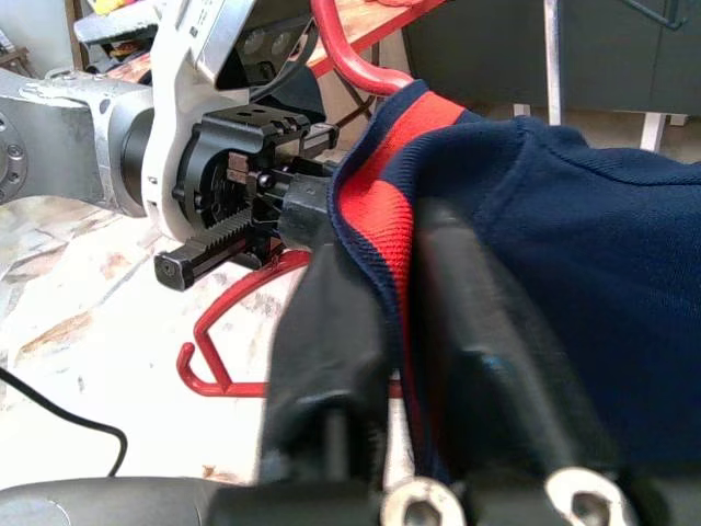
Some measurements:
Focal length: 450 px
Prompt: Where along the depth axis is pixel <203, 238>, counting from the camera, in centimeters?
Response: 14.6

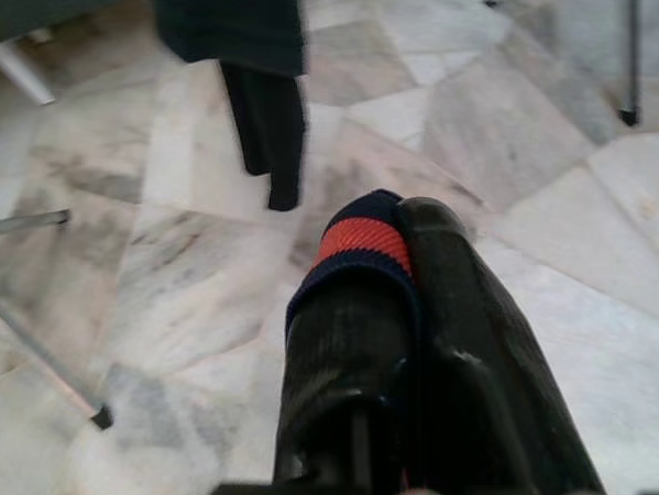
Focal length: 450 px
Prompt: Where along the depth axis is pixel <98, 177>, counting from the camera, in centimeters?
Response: 95.8

